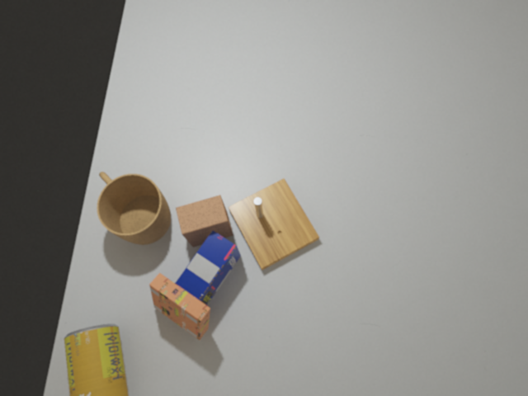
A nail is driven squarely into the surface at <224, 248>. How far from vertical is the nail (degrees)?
0

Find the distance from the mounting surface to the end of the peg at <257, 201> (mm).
69

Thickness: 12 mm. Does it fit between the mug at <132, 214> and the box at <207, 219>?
Yes.

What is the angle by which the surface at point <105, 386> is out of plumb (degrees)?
56

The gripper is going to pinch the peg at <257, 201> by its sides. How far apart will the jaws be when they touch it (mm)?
11

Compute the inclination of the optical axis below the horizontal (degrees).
71

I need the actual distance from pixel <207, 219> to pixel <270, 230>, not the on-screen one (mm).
113

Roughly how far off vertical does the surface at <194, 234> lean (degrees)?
1

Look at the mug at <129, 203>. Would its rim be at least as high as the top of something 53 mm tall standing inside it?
Yes.

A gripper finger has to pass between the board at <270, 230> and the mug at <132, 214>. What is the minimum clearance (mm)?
94

